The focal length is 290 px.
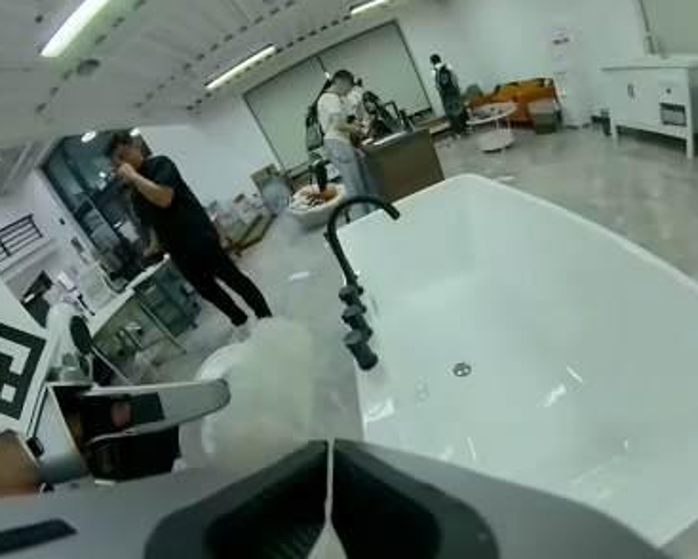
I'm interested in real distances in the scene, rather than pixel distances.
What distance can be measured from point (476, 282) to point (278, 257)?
105.31 inches

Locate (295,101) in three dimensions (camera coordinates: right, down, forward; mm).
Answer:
(-1075, -3800, 5595)

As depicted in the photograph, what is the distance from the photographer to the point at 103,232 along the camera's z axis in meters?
6.14

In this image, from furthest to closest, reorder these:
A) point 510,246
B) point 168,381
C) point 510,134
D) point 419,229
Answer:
point 510,134 > point 168,381 > point 419,229 > point 510,246

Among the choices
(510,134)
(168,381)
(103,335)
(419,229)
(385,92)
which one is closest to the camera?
(419,229)

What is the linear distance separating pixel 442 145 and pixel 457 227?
13.044 feet

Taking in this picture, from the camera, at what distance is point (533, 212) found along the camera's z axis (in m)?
0.90

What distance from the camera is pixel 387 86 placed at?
18.315ft

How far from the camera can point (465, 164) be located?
3.45 meters

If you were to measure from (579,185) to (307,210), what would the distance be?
10.037 ft

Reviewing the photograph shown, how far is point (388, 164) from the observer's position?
7.347 ft

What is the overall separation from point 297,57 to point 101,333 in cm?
599.7

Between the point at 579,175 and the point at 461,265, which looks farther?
the point at 579,175

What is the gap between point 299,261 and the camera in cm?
313.1

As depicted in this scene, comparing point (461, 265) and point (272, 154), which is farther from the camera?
point (272, 154)

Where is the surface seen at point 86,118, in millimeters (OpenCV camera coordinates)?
(-3291, -2157, 2624)

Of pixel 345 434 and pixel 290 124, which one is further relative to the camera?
pixel 290 124

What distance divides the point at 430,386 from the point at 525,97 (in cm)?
447.8

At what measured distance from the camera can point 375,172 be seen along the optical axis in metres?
2.51

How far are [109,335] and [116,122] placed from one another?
11.111 ft

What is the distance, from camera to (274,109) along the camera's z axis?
5.60 metres

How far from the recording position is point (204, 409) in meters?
0.17

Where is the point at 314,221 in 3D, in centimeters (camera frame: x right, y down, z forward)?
(-45.7, -79.1, 386.0)
